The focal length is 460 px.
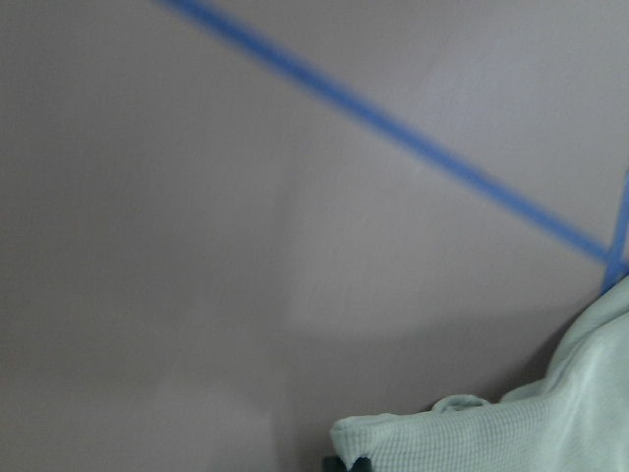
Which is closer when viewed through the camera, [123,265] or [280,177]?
[123,265]

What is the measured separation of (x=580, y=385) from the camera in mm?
244

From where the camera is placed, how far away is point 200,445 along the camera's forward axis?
0.611 feet

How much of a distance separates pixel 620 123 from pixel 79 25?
298 millimetres

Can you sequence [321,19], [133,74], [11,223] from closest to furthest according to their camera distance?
1. [11,223]
2. [133,74]
3. [321,19]

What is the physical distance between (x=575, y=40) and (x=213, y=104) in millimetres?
223

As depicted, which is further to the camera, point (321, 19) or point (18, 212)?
point (321, 19)

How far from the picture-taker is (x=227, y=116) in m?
0.203

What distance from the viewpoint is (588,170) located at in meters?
0.266

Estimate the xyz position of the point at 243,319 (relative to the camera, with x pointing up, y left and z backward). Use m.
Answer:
(-0.034, 0.031, -0.196)

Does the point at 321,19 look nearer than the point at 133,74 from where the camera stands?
No

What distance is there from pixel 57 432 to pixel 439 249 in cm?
18.4

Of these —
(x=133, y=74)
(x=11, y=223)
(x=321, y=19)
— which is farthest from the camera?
(x=321, y=19)

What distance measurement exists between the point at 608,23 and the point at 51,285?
1.129 ft

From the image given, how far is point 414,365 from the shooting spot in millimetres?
220

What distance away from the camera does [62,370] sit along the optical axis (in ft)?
0.571

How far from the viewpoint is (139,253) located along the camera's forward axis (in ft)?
0.612

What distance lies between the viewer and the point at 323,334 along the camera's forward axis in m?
0.207

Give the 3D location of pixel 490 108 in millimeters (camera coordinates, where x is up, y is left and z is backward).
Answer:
(70, -95, -247)

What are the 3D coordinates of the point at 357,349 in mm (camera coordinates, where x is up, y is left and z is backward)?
(-51, -20, -212)

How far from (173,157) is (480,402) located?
0.605 ft

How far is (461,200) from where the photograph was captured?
238mm

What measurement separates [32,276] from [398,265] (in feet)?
0.513
